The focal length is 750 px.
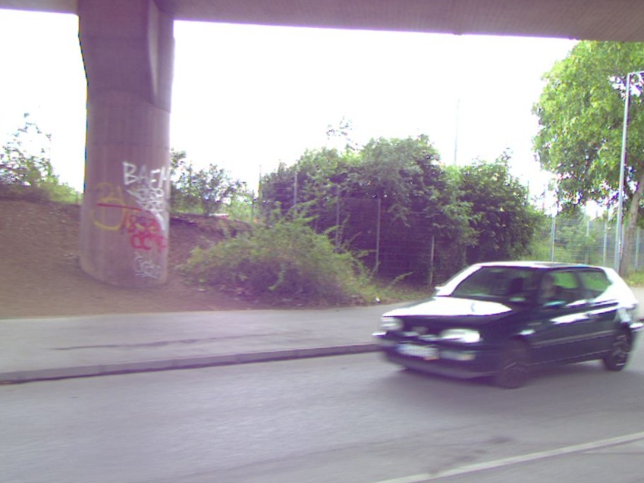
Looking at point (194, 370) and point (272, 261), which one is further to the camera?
point (272, 261)

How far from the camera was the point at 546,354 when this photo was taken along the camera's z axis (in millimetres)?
9381

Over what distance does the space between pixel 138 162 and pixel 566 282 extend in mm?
9590

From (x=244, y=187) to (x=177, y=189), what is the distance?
212 cm

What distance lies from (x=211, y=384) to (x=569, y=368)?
4.87m

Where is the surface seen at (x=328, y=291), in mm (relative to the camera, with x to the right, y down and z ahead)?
(110, 1136, 17596)

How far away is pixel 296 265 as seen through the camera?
1659cm

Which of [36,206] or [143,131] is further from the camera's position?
[36,206]

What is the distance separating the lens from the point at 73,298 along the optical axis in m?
13.9

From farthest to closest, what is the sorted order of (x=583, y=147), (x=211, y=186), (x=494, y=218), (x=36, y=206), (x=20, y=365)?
1. (x=583, y=147)
2. (x=494, y=218)
3. (x=211, y=186)
4. (x=36, y=206)
5. (x=20, y=365)

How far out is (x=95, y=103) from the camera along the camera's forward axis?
52.3ft

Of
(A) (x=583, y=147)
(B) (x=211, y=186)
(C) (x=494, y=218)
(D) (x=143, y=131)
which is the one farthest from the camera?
(A) (x=583, y=147)

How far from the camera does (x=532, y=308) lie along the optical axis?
9319 mm

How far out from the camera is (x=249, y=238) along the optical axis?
17873 mm

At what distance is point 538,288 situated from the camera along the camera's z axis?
1138 centimetres

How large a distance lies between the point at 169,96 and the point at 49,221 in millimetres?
4696

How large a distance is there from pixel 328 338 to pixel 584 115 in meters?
24.3

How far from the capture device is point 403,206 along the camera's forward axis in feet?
74.2

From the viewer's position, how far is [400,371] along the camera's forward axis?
9.31 m

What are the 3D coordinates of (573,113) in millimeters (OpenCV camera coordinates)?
(10327, -5121, 32450)

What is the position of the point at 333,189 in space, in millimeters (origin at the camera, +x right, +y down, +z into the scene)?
(294, -1500, 23014)

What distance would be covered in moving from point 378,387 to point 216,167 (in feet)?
50.0
